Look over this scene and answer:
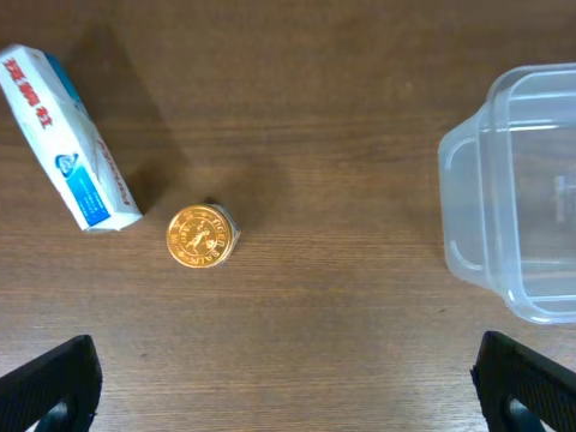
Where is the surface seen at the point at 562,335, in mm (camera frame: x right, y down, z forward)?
(210, 91, 292)

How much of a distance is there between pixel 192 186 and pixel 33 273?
13.2 cm

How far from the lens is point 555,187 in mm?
296

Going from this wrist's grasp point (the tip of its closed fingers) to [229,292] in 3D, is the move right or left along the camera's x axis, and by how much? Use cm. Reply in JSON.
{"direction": "left", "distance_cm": 4.3}

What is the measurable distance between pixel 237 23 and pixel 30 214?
209 mm

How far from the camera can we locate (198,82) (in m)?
0.294

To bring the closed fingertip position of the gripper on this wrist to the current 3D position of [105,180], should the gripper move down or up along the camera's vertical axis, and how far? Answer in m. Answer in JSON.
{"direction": "up", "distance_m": 0.056}

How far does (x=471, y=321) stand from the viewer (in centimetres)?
29.1

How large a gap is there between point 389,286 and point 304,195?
0.093 m

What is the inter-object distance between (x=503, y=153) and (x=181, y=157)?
8.31 inches

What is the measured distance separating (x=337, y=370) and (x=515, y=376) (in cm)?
22.4

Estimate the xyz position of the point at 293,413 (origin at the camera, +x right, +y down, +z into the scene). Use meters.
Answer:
(0.004, 0.145, 0.285)

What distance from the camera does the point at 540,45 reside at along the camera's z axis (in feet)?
0.990

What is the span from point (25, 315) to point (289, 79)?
0.261 m

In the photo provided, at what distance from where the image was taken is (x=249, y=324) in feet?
0.941

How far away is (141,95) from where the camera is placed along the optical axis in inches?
11.50

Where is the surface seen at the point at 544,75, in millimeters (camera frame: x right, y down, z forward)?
(130, -72, 195)

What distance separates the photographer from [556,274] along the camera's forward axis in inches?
11.56

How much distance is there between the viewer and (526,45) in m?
0.301

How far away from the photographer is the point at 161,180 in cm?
29.0

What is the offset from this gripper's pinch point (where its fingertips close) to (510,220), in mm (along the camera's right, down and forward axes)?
(110, -32, 95)

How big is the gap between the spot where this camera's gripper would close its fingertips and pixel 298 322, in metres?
0.198
